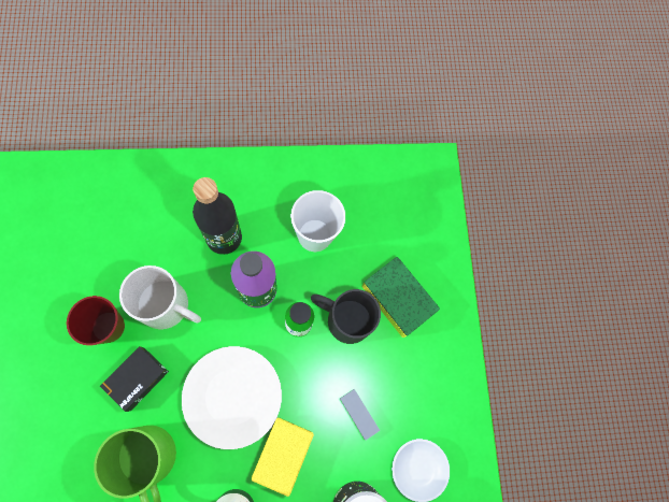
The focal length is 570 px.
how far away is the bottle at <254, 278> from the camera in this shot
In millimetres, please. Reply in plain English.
Looks like 781 mm.
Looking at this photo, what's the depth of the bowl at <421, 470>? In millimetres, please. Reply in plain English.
Depth: 883 mm.
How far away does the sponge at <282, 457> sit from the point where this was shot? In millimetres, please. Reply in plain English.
Looks like 841 mm.
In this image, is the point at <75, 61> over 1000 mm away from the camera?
Yes
